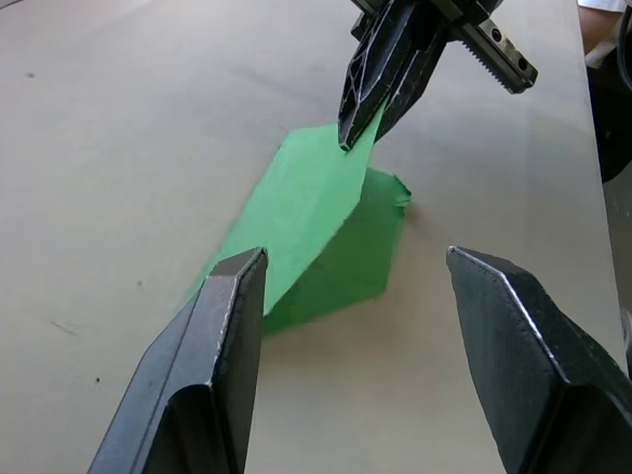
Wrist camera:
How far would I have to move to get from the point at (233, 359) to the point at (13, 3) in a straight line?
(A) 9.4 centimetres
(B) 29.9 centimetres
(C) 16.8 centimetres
(B)
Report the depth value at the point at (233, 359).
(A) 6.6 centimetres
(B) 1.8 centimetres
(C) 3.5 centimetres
(A)
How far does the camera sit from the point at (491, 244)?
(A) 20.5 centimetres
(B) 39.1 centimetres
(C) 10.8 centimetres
(A)
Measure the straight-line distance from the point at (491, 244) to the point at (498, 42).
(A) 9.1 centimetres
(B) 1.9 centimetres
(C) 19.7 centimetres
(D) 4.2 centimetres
(A)
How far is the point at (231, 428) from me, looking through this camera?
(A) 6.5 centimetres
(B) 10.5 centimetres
(A)
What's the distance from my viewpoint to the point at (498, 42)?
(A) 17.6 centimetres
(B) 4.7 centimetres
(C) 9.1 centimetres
(A)
